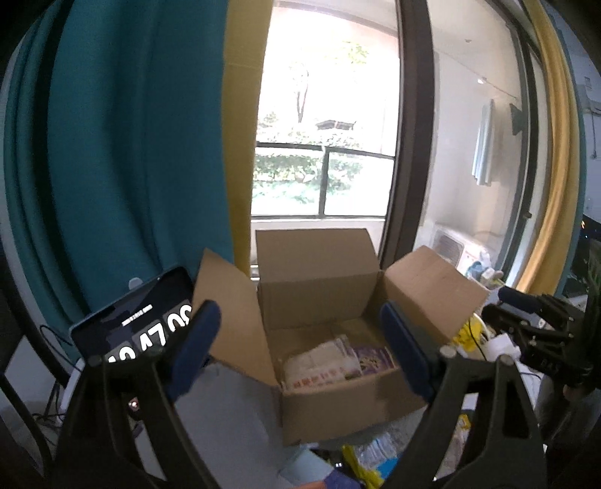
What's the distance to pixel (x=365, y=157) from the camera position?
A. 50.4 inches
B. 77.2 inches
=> B
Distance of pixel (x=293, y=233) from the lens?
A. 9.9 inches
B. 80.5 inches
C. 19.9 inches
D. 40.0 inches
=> C
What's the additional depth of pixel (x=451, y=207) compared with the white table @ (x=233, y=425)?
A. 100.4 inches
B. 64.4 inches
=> B
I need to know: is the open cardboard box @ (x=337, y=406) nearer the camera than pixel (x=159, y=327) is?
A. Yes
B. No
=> A
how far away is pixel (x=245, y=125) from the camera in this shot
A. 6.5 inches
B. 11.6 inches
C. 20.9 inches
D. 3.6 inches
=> B
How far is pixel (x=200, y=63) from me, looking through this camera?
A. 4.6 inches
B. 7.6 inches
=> B
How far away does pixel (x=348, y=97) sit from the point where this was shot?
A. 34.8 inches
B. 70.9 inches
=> B
